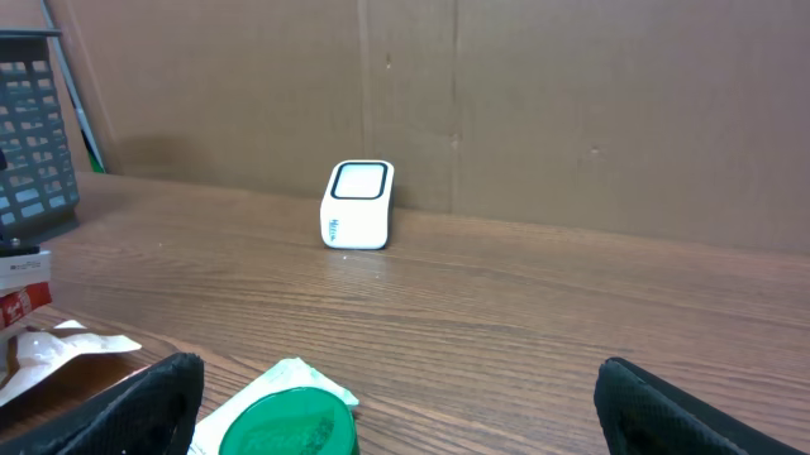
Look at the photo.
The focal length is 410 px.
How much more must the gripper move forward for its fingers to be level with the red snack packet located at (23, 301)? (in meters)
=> 0.187
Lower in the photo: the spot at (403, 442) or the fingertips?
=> the spot at (403, 442)
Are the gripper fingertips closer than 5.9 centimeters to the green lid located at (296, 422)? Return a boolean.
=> false
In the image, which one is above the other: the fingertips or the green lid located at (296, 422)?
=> the fingertips
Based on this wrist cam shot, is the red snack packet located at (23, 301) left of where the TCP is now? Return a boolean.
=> true
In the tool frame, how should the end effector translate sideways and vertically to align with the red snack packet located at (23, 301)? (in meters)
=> 0.292 to the left, 0.112 down
